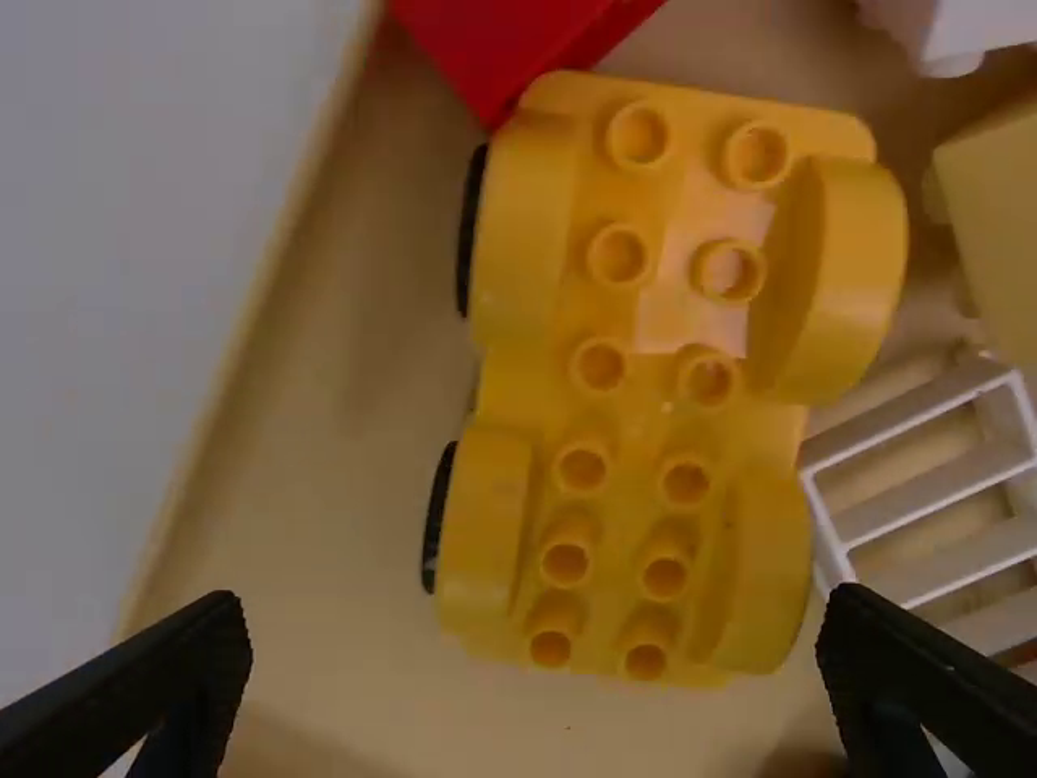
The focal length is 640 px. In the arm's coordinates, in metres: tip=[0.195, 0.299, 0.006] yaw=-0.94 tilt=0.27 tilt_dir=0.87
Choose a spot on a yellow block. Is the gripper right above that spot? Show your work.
Yellow block: pixel (995, 226)
Spot straight below the gripper: (535, 624)
Error right in the image: about 0.065 m
Error up in the image: about 0.057 m
Image right, in the arm's axes = (cos(yaw), sin(yaw)) = (cos(-0.94), sin(-0.94)) = (0.590, -0.808)
Image up, in the arm's axes = (-sin(yaw), cos(yaw)) = (0.808, 0.590)
Move = error right * image right + error up * image up = 0.065 * (0.590, -0.808) + 0.057 * (0.808, 0.590) = (0.084, -0.019) m
New position = tip + move = (0.195, 0.299) + (0.084, -0.019) = (0.279, 0.280) m
Length of the move = sqrt(0.084^2 + (-0.019)^2) = 0.086 m
Lined up (within 0.02 m)? 0.086 >= 0.02, so no
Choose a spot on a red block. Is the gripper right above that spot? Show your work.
Red block: pixel (519, 34)
Spot straight below the gripper: (535, 624)
Error right in the image: about 0.000 m
Error up in the image: about 0.081 m
Image right, in the arm's axes = (cos(yaw), sin(yaw)) = (cos(-0.94), sin(-0.94)) = (0.590, -0.808)
Image up, in the arm's axes = (-sin(yaw), cos(yaw)) = (0.808, 0.590)
Move = error right * image right + error up * image up = 0.000 * (0.590, -0.808) + 0.081 * (0.808, 0.590) = (0.065, 0.048) m
New position = tip + move = (0.195, 0.299) + (0.065, 0.048) = (0.260, 0.347) m
Length of the move = sqrt(0.065^2 + 0.048^2) = 0.081 m
Lined up (within 0.02 m)? 0.081 >= 0.02, so no
